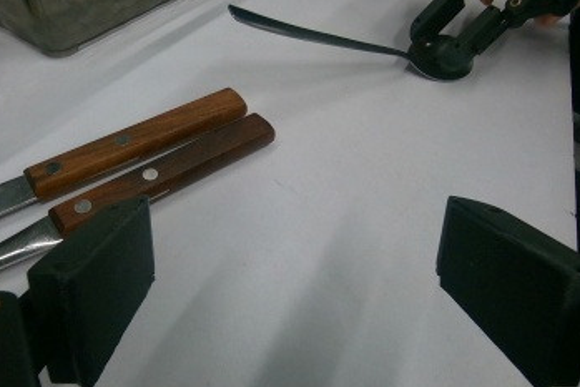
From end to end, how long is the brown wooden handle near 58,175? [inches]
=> 4
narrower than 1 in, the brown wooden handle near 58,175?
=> Yes.
